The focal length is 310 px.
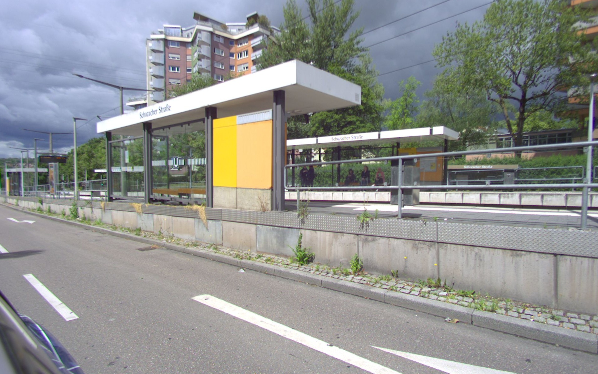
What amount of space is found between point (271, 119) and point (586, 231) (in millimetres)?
4848

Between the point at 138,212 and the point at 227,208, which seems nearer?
the point at 227,208

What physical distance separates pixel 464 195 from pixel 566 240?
9.24 meters

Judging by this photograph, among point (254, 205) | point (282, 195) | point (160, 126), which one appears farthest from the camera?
point (160, 126)

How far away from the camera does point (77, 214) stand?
1501 cm

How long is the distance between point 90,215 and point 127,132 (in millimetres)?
4446

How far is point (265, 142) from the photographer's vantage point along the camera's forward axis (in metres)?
6.26

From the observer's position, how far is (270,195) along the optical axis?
6186 mm

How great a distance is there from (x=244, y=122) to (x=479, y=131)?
30638 mm

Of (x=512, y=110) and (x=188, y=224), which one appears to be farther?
(x=512, y=110)

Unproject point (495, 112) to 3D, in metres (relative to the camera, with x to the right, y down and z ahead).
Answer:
(20.91, -7.41, 32.23)

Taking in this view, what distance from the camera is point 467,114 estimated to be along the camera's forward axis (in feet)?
112

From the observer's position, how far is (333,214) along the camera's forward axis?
17.1ft

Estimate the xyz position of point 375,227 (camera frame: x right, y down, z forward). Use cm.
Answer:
(121, 61, 464)

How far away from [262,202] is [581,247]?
4772mm

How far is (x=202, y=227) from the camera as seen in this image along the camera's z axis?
7.81 metres

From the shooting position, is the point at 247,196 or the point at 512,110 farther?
the point at 512,110

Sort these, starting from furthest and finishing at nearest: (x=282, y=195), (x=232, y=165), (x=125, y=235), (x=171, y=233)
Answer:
(x=125, y=235) > (x=171, y=233) > (x=232, y=165) > (x=282, y=195)

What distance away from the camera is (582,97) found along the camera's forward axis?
2228 cm

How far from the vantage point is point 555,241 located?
3.27 meters

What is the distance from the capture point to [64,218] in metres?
16.0

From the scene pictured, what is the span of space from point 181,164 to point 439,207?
6.59 meters

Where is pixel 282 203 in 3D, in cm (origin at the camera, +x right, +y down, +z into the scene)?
(-23, 34, 606)
